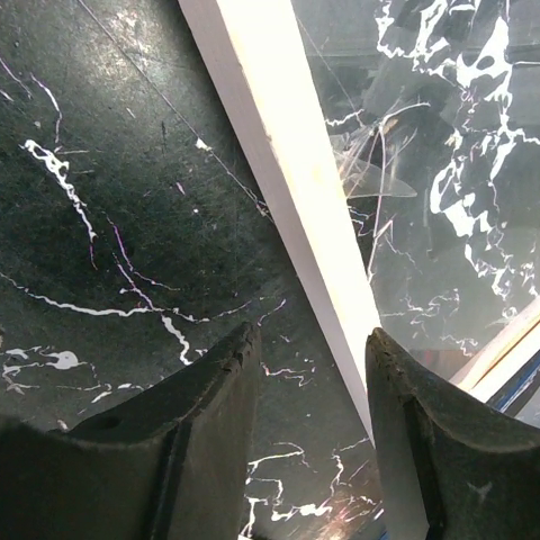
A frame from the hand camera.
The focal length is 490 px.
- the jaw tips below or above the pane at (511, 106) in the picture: below
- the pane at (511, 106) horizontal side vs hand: right
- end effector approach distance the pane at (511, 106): 9.9 cm
